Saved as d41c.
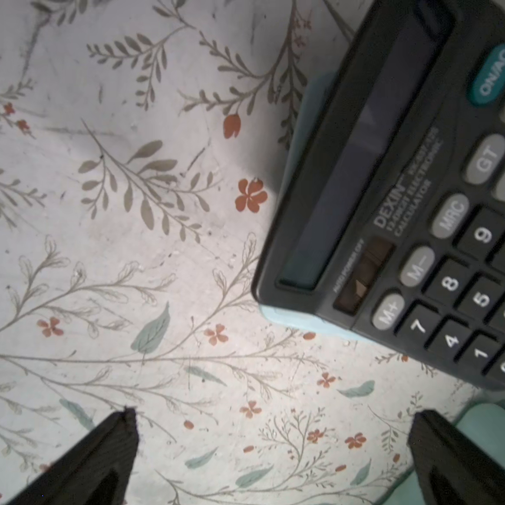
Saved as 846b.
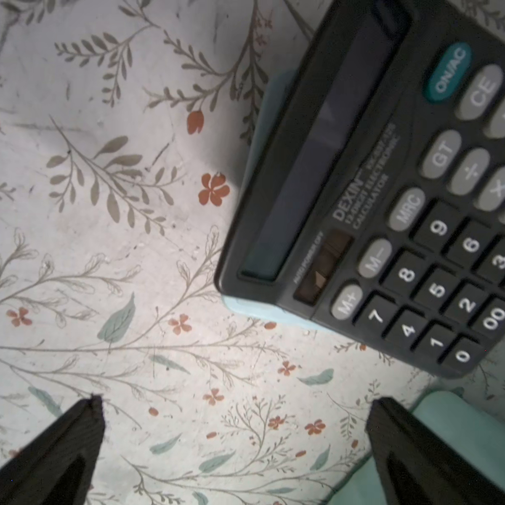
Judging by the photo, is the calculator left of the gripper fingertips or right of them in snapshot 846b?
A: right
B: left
A
